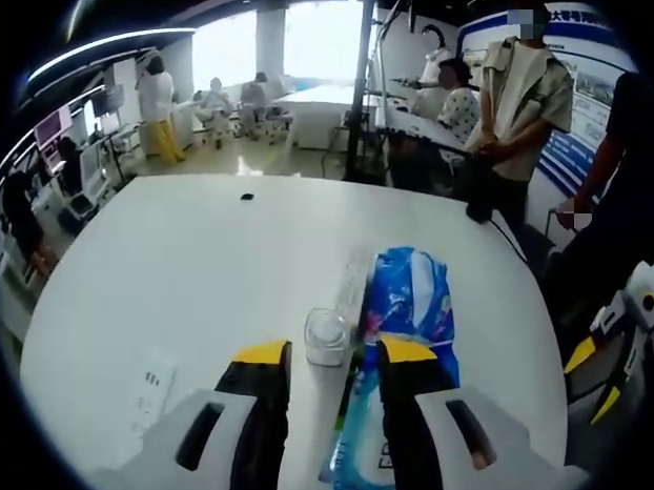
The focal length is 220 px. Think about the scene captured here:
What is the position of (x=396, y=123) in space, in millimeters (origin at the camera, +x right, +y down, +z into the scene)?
(199, -352, 550)

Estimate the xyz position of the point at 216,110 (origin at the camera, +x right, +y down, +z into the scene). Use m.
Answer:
(-1.667, -1.969, 2.543)

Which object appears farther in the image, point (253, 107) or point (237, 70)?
point (237, 70)

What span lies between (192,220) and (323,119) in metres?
2.30

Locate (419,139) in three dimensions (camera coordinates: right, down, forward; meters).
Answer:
(0.243, -0.282, 0.507)

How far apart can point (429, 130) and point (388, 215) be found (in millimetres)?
388

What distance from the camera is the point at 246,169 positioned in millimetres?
2178

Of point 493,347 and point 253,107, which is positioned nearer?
point 493,347

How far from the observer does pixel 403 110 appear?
1.39 m

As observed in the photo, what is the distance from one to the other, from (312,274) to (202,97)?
3948mm

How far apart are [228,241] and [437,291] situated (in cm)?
31.8

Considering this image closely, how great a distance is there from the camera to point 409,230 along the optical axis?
0.38 m

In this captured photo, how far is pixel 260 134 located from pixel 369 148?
179.3cm

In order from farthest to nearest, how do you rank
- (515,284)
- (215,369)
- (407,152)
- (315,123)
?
(315,123), (407,152), (515,284), (215,369)

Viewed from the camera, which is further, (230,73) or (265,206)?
(230,73)

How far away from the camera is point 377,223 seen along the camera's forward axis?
38.8cm

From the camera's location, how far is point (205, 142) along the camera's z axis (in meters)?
3.01

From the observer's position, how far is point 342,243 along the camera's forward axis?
350 millimetres

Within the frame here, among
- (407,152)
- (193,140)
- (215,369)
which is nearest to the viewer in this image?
(215,369)

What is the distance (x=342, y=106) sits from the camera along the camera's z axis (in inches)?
58.87

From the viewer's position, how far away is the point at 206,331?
23.1cm

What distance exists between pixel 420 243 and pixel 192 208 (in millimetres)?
458

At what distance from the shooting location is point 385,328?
0.668 feet
